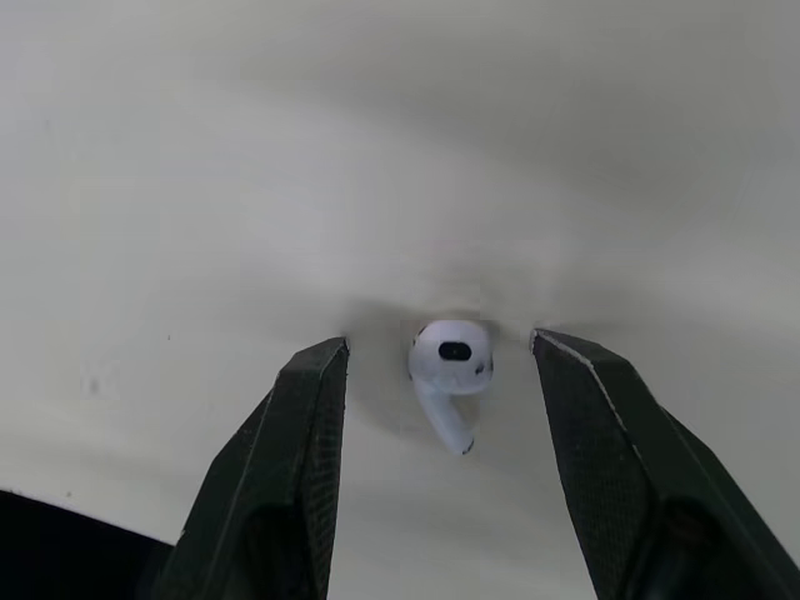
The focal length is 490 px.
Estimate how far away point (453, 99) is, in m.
0.091
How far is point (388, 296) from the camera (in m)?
0.104
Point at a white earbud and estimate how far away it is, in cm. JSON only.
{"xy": [451, 363], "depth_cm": 10.2}
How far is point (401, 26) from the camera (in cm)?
8.7
